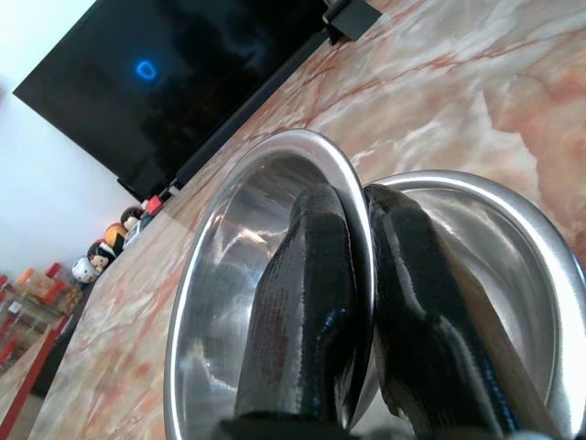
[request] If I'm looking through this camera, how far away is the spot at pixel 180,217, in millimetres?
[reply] I'd estimate 667 mm.
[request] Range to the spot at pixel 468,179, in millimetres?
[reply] Approximately 199 mm.
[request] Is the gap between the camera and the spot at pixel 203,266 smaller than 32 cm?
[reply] yes
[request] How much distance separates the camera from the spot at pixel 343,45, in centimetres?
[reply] About 65.0 cm.
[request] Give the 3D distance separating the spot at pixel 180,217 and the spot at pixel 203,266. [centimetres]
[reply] About 51.7 cm.
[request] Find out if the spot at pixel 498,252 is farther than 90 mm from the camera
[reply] yes
